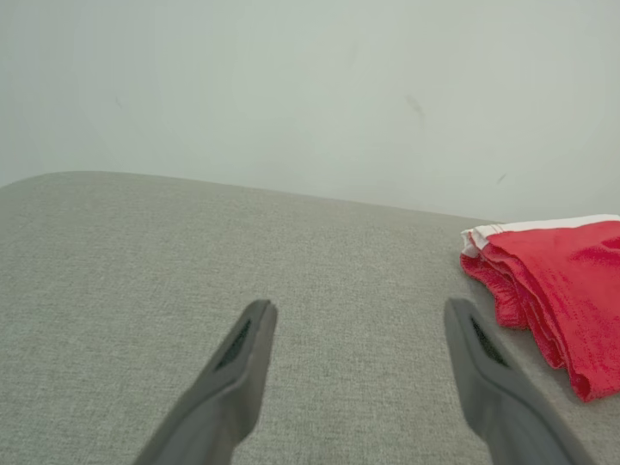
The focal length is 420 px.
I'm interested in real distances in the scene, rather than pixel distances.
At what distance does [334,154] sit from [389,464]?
0.540 meters

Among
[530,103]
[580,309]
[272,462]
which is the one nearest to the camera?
[272,462]

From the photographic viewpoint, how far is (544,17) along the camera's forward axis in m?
0.577

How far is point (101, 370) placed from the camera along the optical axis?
22.6 centimetres

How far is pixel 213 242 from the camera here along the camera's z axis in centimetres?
34.7

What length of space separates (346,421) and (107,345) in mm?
142

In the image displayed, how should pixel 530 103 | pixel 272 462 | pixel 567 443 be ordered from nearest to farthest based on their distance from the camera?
pixel 567 443 → pixel 272 462 → pixel 530 103

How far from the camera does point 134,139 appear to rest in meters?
0.690

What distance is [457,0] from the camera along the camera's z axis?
1.900ft

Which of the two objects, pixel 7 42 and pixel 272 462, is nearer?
pixel 272 462

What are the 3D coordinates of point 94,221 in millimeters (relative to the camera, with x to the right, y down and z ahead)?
(-182, -9, 374)

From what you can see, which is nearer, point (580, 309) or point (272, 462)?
point (272, 462)

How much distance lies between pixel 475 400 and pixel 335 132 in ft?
2.013

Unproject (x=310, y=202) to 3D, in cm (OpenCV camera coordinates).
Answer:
(0.2, -3.1, 46.0)

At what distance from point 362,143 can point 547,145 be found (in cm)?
29.2

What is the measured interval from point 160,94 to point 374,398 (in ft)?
1.922

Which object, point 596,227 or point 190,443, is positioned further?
point 596,227

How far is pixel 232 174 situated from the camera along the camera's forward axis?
27.57 inches

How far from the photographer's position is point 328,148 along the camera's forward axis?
0.673 metres

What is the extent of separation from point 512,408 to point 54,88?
76.5 centimetres

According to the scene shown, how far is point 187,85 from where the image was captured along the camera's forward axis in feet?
2.139

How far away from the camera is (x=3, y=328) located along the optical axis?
0.250 m

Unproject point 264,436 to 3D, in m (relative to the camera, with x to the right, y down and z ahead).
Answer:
(-0.022, 0.099, 0.198)
